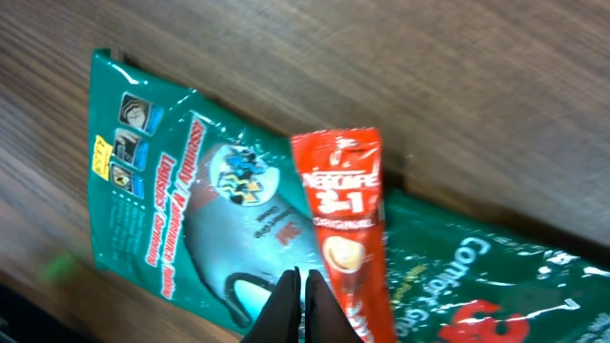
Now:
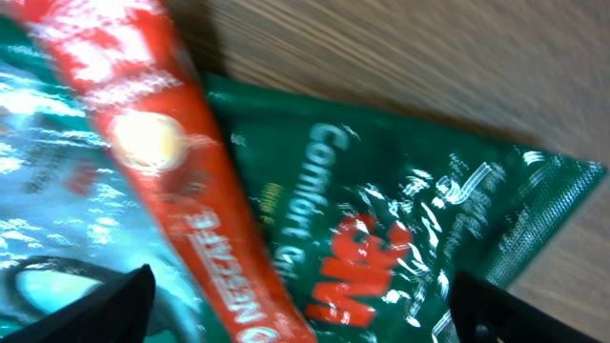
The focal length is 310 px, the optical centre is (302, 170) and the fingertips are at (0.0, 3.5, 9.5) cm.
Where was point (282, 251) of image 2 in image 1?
[409, 311]
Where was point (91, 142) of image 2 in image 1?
[300, 212]
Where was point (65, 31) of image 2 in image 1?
[319, 184]
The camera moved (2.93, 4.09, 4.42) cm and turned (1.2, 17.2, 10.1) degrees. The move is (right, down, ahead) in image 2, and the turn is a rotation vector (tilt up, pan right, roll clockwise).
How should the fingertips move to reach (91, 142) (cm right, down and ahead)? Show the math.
In image 1: (300, 212)
Lens distortion: small
Corrected for the turn = (300, 212) rotated by (-1.2, -17.2, -10.1) degrees = (213, 229)
Parallax in x = 213 - 91 = 122 px
Pixels from centre = 213 - 302 = -89 px
Depth = (focal length · move right - pixels from centre · move ahead) / parallax = (310 · 2.93 - (-89) · 4.42) / 122 = (908.3 - (-393.38)) / 122 = 1301.68 / 122 = 10.7 cm
Right of the camera = (x - centre x) · depth / focal length = (91 - 302) · 10.7 / 310 = -7.3 cm
Down from the camera = (y - centre y) · depth / focal length = (142 - 170) · 10.7 / 310 = -1.0 cm
Offset = (right, down, depth) - fingertips = (-7.3, -1.0, 10.7) - (0.0, 3.5, 9.5) = (-7.3, -4.5, 1.2) cm
Would closing now pinch that exact spot? no
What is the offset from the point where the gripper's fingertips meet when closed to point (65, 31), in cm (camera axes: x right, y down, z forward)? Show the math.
In image 1: (319, 184)
Lens distortion: small
Corrected for the turn = (319, 184) rotated by (-1.2, -17.2, -10.1) degrees = (228, 196)
Parallax in y = 196 - 31 = 165 px
Pixels from centre = 196 - 170 = 26 px
Depth = (focal length · move down - pixels from centre · move ahead) / parallax = (310 · 4.09 - 26 · 4.42) / 165 = (1267.9 - 114.92) / 165 = 1152.98 / 165 = 7.0 cm
Right of the camera = (x - centre x) · depth / focal length = (65 - 302) · 7.0 / 310 = -5.4 cm
Down from the camera = (y - centre y) · depth / focal length = (31 - 170) · 7.0 / 310 = -3.1 cm
Offset = (right, down, depth) - fingertips = (-5.4, -3.1, 7.0) - (0.0, 3.5, 9.5) = (-5.4, -6.6, -2.5) cm
Would closing now pinch that exact spot? no
